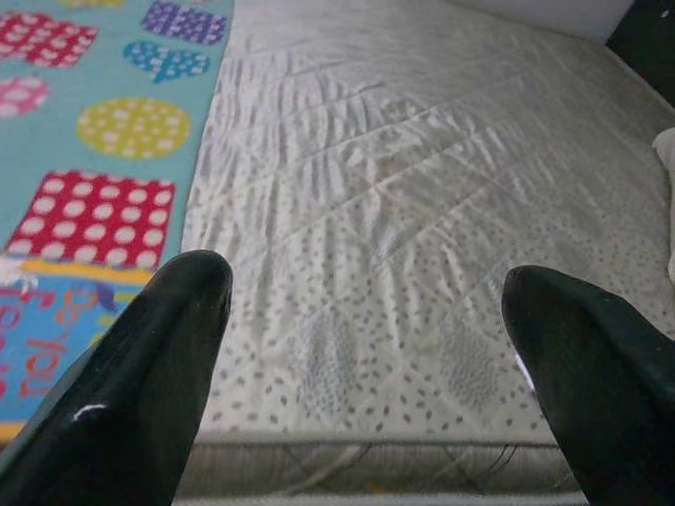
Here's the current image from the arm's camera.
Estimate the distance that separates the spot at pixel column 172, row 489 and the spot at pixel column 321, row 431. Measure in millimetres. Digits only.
312
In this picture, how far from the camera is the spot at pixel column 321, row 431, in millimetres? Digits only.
364
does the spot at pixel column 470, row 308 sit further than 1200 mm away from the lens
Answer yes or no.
No
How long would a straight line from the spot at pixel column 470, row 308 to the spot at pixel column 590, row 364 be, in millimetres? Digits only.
447
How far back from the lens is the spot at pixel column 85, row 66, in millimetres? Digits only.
609
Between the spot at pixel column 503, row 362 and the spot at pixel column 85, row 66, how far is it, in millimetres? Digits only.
679
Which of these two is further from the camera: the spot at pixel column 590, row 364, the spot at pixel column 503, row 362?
spot at pixel column 503, row 362
